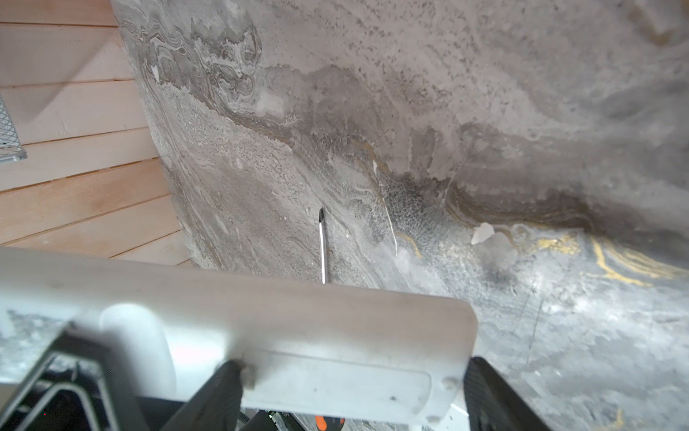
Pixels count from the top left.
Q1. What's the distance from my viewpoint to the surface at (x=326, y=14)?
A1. 5.8 inches

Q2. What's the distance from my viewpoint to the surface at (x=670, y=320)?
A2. 3.7 inches

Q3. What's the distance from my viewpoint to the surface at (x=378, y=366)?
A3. 3.6 inches

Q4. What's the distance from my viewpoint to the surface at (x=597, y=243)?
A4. 4.0 inches

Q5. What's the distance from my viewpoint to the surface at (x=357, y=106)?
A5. 6.0 inches

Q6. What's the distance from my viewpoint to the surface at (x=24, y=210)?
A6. 16.6 inches

